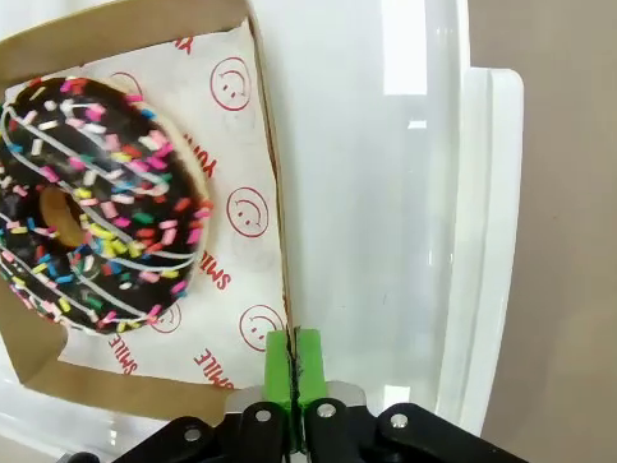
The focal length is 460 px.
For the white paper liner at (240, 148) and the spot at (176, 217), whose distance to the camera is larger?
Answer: the white paper liner at (240, 148)
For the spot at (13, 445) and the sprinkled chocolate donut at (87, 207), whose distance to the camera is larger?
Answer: the spot at (13, 445)
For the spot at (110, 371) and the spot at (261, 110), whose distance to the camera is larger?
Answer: the spot at (110, 371)
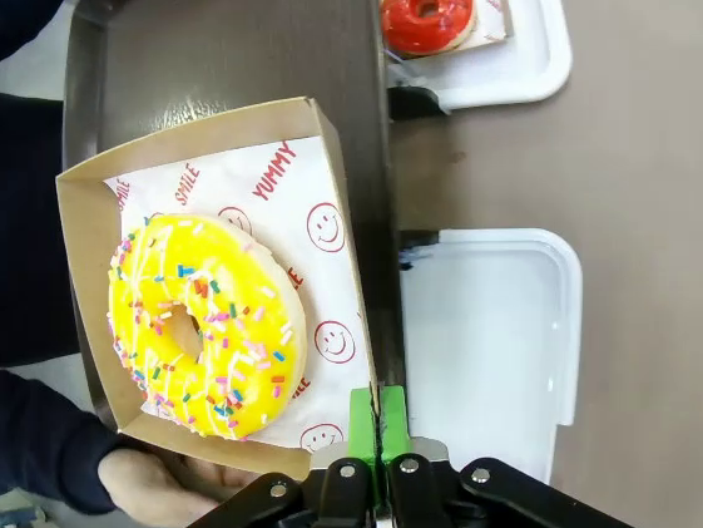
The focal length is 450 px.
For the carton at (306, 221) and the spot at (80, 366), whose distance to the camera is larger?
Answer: the spot at (80, 366)
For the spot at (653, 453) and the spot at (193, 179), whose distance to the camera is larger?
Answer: the spot at (653, 453)
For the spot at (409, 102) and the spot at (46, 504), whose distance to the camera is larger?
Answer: the spot at (46, 504)
